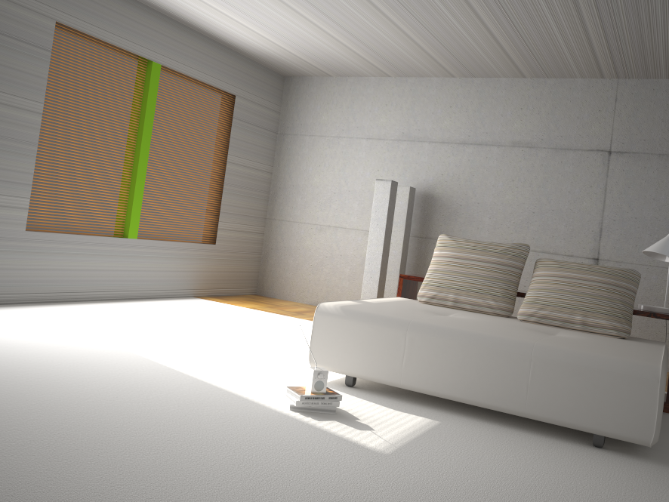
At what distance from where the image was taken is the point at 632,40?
6.10 m

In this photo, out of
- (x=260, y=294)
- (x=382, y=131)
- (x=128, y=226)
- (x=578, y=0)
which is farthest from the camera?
(x=260, y=294)

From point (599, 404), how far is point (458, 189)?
4.79 m

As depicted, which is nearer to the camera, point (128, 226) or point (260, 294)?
point (128, 226)

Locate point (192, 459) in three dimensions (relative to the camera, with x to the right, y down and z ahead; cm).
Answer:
(-58, 86, 281)

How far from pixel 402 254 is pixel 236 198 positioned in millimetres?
2331

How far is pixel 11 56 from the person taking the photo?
5.67 m

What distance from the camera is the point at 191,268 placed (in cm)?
817

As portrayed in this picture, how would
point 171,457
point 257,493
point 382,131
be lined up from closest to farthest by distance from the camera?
point 257,493, point 171,457, point 382,131

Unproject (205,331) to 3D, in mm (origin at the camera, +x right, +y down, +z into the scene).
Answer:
(-1142, 703, 5953)

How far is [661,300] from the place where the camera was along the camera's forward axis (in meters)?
7.16

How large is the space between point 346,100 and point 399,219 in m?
1.94

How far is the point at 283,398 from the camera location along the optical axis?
13.1 feet

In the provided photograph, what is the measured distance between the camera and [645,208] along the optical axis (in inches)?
285

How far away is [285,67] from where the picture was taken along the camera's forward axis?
8909mm

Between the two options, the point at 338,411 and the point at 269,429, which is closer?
the point at 269,429

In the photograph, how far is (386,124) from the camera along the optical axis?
342 inches

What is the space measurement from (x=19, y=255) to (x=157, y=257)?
179 cm

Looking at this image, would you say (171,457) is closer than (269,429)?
Yes

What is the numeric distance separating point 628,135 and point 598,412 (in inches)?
182

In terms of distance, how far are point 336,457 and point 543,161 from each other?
5643 millimetres

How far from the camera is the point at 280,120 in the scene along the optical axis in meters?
9.44

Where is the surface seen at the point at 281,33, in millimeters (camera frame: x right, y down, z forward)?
(-596, -2433, 7343)
